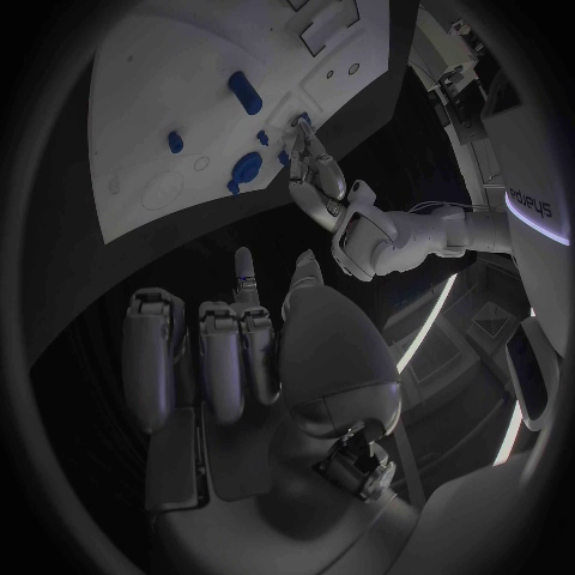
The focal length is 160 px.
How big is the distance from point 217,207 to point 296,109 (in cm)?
23.9

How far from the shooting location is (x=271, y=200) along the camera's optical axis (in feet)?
1.879

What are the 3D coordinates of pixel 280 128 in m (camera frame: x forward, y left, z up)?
(0.216, 0.005, 0.209)

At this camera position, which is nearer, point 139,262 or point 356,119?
point 139,262

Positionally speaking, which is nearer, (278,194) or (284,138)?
(284,138)

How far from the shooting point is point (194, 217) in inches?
11.69

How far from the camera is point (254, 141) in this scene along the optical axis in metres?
0.221

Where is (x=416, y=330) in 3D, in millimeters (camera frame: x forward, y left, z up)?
(1839, -1927, -502)

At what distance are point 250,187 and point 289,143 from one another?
129 mm

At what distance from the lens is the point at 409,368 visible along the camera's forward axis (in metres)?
1.634

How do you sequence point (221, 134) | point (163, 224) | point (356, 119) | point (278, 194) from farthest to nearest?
point (278, 194)
point (356, 119)
point (163, 224)
point (221, 134)

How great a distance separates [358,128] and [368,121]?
41 mm

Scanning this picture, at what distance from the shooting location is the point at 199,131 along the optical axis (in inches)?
4.85

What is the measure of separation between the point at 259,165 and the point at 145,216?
207mm

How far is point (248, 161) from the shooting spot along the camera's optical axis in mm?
241

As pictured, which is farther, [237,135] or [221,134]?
[237,135]

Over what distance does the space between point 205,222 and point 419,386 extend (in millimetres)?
2583

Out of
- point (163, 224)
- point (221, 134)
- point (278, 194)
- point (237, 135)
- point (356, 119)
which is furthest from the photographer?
point (278, 194)

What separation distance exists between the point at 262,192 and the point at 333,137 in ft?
0.830

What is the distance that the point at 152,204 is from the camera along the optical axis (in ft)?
0.556

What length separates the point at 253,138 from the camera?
212 mm

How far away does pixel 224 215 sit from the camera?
403mm

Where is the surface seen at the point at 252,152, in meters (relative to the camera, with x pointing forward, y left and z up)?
(0.243, 0.056, 0.189)
